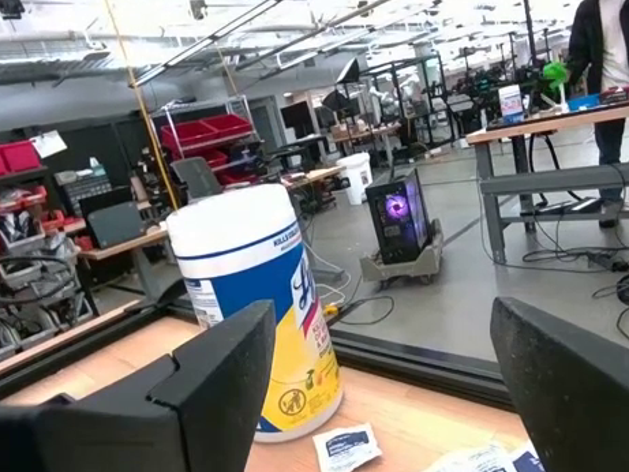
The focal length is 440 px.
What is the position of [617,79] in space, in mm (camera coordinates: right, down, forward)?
(1442, -744, 2016)

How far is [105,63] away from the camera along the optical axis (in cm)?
396.0

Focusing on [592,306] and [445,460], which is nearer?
[445,460]

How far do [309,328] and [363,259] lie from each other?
7.998 ft

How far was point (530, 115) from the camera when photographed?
7.049 ft

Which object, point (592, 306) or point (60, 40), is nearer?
point (592, 306)

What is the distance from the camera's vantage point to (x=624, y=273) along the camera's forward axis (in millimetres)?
2165

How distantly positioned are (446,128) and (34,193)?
416.5 cm

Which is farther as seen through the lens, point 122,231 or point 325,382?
point 122,231

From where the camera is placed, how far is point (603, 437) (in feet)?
0.212

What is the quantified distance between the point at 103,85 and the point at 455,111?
3.472 meters

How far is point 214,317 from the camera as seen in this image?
0.357m

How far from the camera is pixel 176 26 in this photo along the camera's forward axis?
4.108 m

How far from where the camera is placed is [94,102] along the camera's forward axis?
403.1cm

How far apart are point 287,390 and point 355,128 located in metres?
4.501

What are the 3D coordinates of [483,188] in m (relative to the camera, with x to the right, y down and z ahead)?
(0.974, -0.270, 2.493)

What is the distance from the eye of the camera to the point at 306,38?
15.449 ft

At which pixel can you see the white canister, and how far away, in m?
(288, 354), 0.374 m
